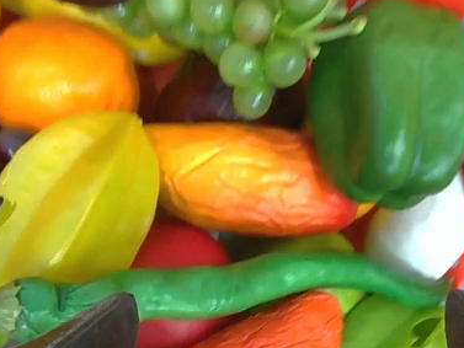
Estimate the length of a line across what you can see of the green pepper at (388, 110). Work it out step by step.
Actual size ≈ 8.6 cm
Opposite edges: (369, 201), (412, 1)
Size in the image = √((412 - 369)² + (201 - 1)²) = 205 px
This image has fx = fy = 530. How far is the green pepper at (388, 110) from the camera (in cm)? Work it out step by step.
Depth = focal length × actual size / size in the image = 530 × 8.6 / 205 = 22.2 cm
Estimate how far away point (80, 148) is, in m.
0.207
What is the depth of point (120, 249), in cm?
21.5
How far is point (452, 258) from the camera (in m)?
0.291
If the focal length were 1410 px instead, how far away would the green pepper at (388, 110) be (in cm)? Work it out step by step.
Depth = focal length × actual size / size in the image = 1410 × 8.6 / 205 = 59.2 cm
